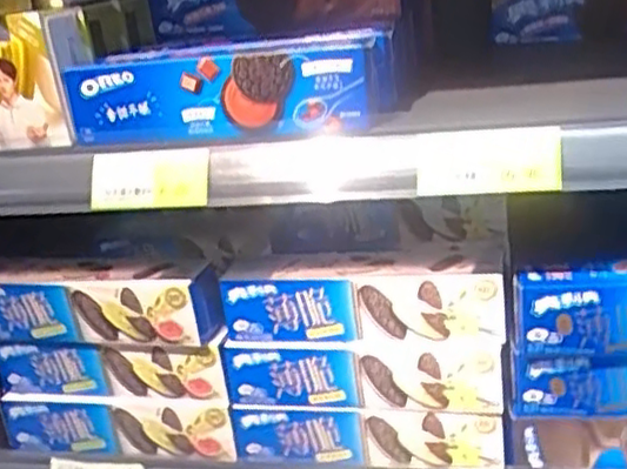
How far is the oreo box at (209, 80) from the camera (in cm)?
55.4
